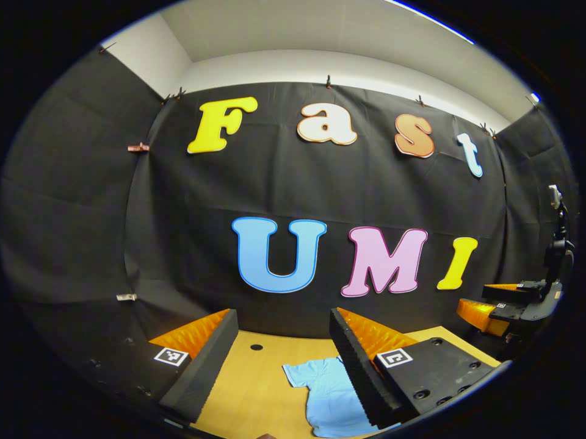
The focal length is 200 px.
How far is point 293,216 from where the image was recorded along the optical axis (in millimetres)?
669

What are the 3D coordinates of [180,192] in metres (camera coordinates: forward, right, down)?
(0.668, -0.440, -0.120)

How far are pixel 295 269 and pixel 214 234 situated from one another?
325 millimetres

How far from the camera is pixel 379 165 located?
0.686m

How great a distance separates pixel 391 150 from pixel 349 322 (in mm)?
793

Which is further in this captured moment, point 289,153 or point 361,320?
point 289,153

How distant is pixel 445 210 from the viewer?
2.126 ft

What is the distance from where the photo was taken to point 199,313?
71.2 centimetres

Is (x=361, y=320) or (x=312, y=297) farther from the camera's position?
(x=312, y=297)

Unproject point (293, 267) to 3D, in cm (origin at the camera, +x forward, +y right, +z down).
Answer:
(66.8, 0.2, 19.4)

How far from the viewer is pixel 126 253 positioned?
0.554m

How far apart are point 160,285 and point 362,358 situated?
84.0 cm

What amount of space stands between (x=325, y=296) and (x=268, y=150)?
66.7cm

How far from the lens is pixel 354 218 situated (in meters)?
0.674

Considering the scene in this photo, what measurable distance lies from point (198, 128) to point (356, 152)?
686 mm

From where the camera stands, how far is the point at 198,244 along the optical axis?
0.680 meters

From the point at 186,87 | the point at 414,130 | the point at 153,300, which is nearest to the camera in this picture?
the point at 153,300

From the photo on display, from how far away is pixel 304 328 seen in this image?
2.409ft

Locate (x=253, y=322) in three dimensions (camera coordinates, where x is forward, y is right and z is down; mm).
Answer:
(741, -171, 521)

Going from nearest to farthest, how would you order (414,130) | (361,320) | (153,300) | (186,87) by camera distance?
(361,320) → (153,300) → (414,130) → (186,87)

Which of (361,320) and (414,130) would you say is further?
(414,130)

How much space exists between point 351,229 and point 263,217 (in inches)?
12.38

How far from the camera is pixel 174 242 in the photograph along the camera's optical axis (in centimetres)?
67.7
